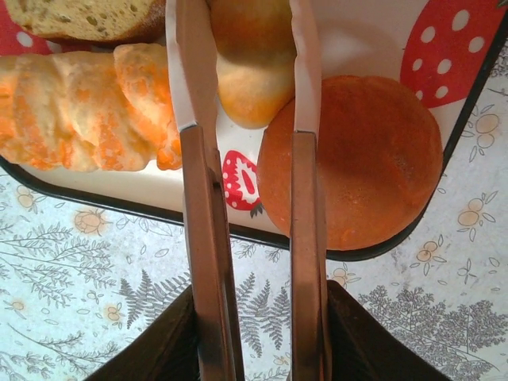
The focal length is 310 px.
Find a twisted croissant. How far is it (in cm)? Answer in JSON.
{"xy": [82, 111], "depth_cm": 13.8}
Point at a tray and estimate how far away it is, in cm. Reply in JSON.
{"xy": [438, 48], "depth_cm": 16.1}
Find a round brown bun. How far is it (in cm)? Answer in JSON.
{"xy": [379, 150], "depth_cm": 13.4}
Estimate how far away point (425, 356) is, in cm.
24.4
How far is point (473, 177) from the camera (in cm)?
18.9
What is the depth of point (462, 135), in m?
0.181
